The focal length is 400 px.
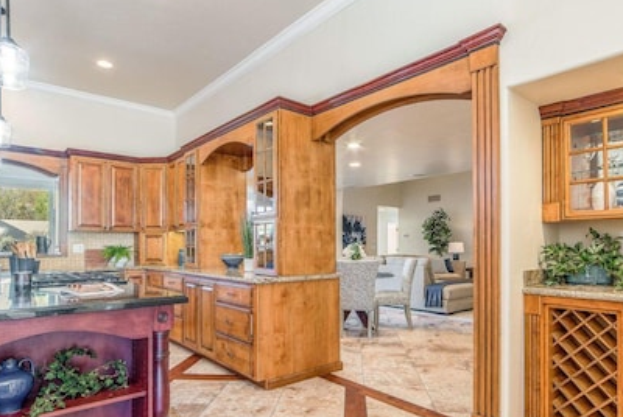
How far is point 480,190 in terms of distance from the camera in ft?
8.11

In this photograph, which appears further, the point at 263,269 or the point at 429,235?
the point at 429,235

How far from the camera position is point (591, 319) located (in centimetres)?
222

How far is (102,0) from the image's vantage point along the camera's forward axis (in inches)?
147

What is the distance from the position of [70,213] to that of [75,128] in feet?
4.15

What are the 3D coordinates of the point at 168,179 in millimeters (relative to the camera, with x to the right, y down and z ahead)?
(-2010, -375, 5854)

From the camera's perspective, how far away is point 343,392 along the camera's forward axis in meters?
3.20

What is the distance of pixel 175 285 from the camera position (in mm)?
4773

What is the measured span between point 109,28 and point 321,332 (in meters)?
3.60

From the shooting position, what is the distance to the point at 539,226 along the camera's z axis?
2.62 meters

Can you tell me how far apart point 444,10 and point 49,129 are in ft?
17.2

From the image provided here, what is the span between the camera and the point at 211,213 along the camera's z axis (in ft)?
16.0

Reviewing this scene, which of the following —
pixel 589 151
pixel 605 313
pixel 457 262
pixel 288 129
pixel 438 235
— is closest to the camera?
pixel 605 313

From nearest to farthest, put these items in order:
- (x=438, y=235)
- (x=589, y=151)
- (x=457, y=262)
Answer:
(x=589, y=151) → (x=457, y=262) → (x=438, y=235)

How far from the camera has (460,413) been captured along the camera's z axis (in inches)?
109

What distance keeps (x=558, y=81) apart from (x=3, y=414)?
3243mm

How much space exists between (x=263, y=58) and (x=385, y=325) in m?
4.03

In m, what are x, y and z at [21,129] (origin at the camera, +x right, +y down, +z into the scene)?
(-3.74, -0.98, 5.47)

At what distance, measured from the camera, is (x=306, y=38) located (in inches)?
160

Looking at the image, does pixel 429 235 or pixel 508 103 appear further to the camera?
pixel 429 235

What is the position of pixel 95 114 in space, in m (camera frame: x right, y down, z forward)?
(-3.09, -1.32, 6.06)

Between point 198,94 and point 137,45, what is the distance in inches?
54.7

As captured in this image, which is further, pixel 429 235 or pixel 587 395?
pixel 429 235
